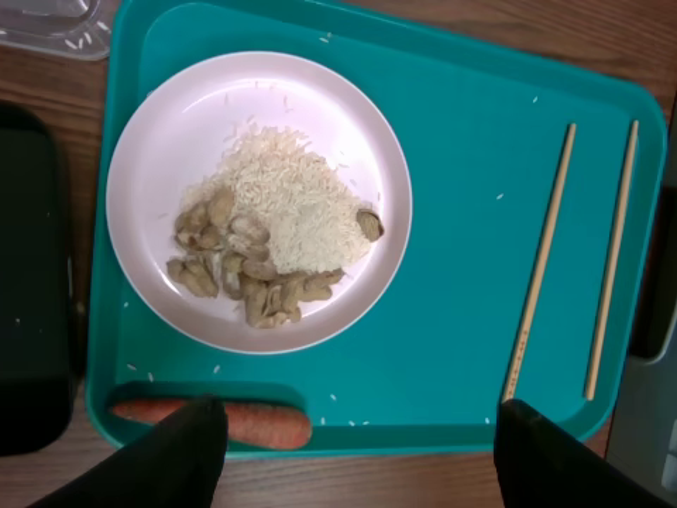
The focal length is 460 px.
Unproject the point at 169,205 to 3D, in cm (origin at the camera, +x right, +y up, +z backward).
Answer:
(-10.3, 3.0, -28.6)

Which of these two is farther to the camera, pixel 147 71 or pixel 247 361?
pixel 247 361

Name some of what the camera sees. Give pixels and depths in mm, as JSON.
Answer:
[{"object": "carrot", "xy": [270, 422], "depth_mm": 306}]

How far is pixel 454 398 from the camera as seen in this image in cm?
36.0

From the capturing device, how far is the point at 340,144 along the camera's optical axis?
0.304m

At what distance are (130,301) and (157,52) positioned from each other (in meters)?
0.152

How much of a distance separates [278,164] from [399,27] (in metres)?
0.120

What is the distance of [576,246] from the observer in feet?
1.205

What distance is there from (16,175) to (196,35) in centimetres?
13.2

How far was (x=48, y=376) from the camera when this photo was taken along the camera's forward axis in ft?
0.941

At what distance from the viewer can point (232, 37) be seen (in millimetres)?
285

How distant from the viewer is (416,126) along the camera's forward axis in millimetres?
320

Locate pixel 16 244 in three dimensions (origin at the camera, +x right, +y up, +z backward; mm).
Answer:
(-187, 5, -274)

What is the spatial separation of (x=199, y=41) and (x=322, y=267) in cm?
15.8

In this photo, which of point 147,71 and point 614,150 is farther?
point 614,150

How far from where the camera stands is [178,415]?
8.2 cm

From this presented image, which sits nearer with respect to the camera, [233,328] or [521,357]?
[233,328]

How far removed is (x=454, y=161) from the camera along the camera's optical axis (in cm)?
33.1
